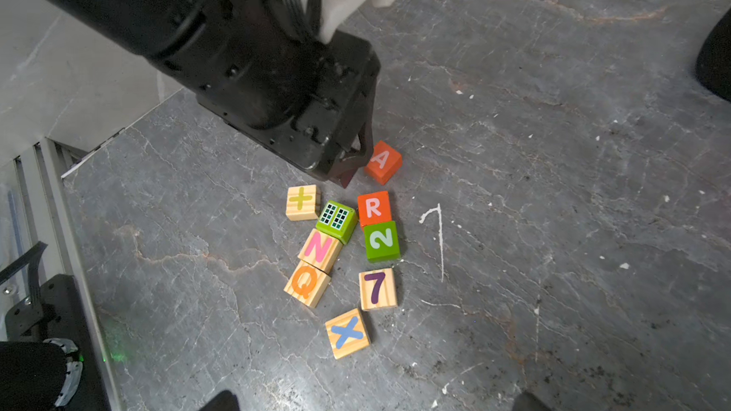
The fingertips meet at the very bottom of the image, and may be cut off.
the green grid block at (x=336, y=218) lateral displacement from the fingertips (millimeters; count right as positive): -42
end effector approach offset of the green grid block at (x=336, y=218) (millimeters): 180
